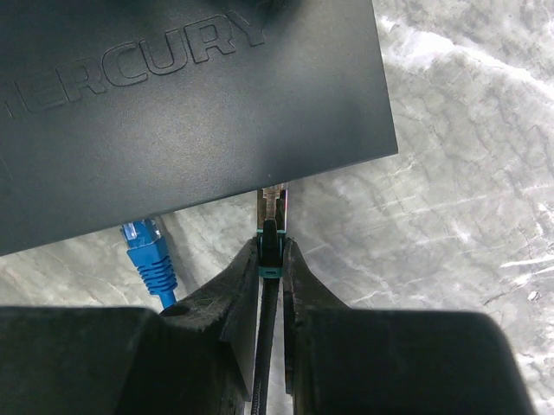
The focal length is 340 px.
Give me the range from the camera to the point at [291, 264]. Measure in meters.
The point at [291, 264] sits about 0.112 m away.
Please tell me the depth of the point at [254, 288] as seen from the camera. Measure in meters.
0.091 m.
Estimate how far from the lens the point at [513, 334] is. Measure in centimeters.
Approximately 16.2 cm.
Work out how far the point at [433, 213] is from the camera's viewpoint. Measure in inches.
About 5.7 in.
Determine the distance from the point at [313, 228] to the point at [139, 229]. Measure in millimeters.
I get 71 mm.
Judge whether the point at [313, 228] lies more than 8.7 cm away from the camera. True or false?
True.
